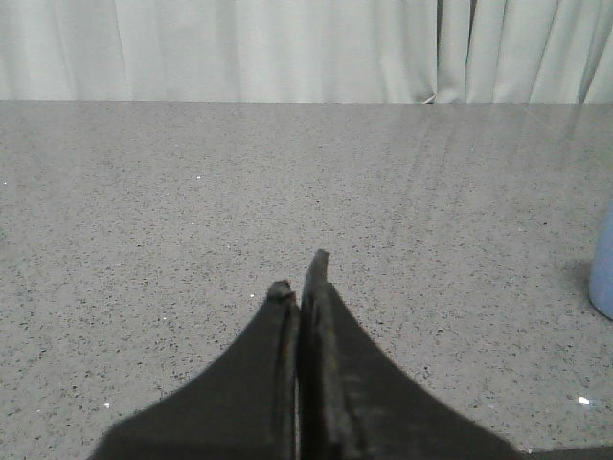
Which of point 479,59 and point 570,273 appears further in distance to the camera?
point 479,59

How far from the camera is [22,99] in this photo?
0.788 m

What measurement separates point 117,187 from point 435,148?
42.6 cm

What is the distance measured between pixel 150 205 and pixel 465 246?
0.334 meters

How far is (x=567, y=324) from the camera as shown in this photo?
38.1cm

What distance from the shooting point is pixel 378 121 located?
0.756 metres

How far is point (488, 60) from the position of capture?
0.813 meters

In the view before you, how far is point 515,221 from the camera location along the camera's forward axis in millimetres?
511

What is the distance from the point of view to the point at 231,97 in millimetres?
811

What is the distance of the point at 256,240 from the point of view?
0.468 meters

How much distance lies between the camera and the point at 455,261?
0.447m

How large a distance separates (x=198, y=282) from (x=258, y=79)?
48.2 centimetres

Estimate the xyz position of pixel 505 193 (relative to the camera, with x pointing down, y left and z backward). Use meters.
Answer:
(-0.019, -0.237, -0.565)

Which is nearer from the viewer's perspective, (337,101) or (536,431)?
(536,431)

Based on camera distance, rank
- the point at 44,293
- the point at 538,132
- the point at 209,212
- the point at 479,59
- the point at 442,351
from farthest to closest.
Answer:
the point at 479,59 → the point at 538,132 → the point at 209,212 → the point at 44,293 → the point at 442,351

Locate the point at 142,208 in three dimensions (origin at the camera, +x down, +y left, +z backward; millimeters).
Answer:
(0, 179, -512)

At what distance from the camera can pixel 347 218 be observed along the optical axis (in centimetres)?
50.5

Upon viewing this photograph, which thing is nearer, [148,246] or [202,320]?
[202,320]

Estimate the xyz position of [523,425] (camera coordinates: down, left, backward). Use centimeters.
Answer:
(13.8, -13.8, -30.3)

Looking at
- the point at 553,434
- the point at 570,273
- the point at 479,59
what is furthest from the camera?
the point at 479,59

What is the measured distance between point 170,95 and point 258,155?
264 millimetres

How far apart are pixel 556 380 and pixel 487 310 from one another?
0.244ft

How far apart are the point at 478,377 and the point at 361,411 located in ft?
1.011
